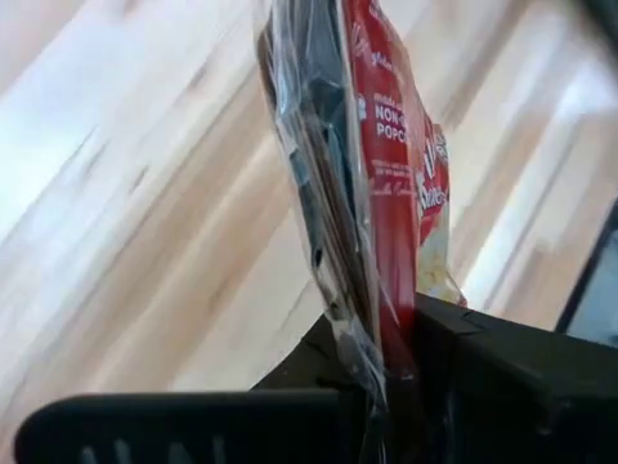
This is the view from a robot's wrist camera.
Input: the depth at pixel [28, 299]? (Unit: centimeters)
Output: Approximately 26.2 cm
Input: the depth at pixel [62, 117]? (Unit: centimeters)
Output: Approximately 27.4 cm
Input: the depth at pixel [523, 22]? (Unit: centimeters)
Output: Approximately 43.0 cm
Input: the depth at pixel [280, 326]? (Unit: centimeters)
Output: Approximately 33.6 cm
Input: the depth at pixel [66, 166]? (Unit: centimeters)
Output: Approximately 27.4 cm
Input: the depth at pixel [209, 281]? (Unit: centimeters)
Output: Approximately 31.2 cm
